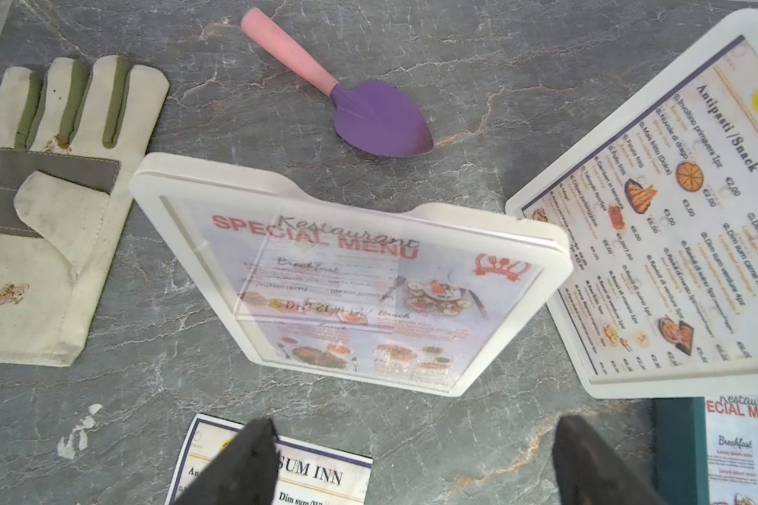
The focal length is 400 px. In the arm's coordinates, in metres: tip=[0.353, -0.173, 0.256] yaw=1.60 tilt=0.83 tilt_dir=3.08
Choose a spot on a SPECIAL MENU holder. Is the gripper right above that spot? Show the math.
SPECIAL MENU holder: at (341, 291)
Where the gripper would land: (380, 394)
Error right in the picture ≈ -0.024 m
Error up in the picture ≈ 0.050 m
Picture right, in the arm's axes = (cos(yaw), sin(yaw)) = (cos(1.60), sin(1.60)) = (-0.029, 1.000)
Picture up, in the arm's axes = (-sin(yaw), cos(yaw)) = (-1.000, -0.029)
Move = error right × picture right + error up × picture up = -0.024 × (-0.029, 1.000) + 0.050 × (-1.000, -0.029) = (-0.049, -0.025) m
New position = tip + move = (0.353, -0.173) + (-0.049, -0.025) = (0.304, -0.198) m
Distance to move = √((-0.049)² + (-0.025)²) = 0.055 m
Lined up (within 0.02 m)? 0.055 ≥ 0.02, so no
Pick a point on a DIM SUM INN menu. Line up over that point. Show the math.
DIM SUM INN menu: at (321, 483)
Where the gripper would land: (380, 394)
Error right in the picture ≈ -0.043 m
Error up in the picture ≈ -0.058 m
Picture right, in the arm's axes = (cos(yaw), sin(yaw)) = (cos(1.60), sin(1.60)) = (-0.029, 1.000)
Picture up, in the arm's axes = (-sin(yaw), cos(yaw)) = (-1.000, -0.029)
Move = error right × picture right + error up × picture up = -0.043 × (-0.029, 1.000) + (-0.058) × (-1.000, -0.029) = (0.059, -0.041) m
New position = tip + move = (0.353, -0.173) + (0.059, -0.041) = (0.412, -0.214) m
Distance to move = √(0.059² + (-0.041)²) = 0.072 m
Lined up before the move (within 0.02 m)? 0.072 ≥ 0.02, so no
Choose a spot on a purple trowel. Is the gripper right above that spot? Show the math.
Purple trowel: at (380, 123)
Where the gripper would land: (380, 394)
Error right in the picture ≈ -0.003 m
Error up in the picture ≈ 0.226 m
Picture right, in the arm's axes = (cos(yaw), sin(yaw)) = (cos(1.60), sin(1.60)) = (-0.029, 1.000)
Picture up, in the arm's axes = (-sin(yaw), cos(yaw)) = (-1.000, -0.029)
Move = error right × picture right + error up × picture up = -0.003 × (-0.029, 1.000) + 0.226 × (-1.000, -0.029) = (-0.226, -0.010) m
New position = tip + move = (0.353, -0.173) + (-0.226, -0.010) = (0.127, -0.183) m
Distance to move = √((-0.226)² + (-0.010)²) = 0.226 m
Lined up (within 0.02 m)? 0.226 ≥ 0.02, so no
